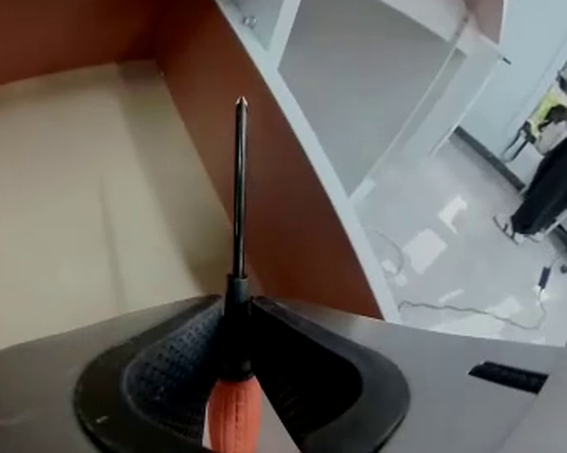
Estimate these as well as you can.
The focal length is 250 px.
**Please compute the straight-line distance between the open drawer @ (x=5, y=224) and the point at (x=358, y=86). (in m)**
Roughly 0.684 m

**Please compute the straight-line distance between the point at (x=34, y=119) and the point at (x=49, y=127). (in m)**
Roughly 0.014 m

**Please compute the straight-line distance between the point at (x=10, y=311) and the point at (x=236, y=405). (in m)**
Roughly 0.129 m

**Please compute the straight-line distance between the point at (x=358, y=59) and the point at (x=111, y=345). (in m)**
Roughly 0.679 m

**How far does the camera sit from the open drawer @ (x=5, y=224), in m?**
Roughly 0.094 m

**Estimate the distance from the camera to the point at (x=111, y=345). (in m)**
Roughly 0.062 m

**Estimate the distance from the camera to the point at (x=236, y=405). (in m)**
Roughly 0.114 m

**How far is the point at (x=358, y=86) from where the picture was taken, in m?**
Roughly 0.568 m

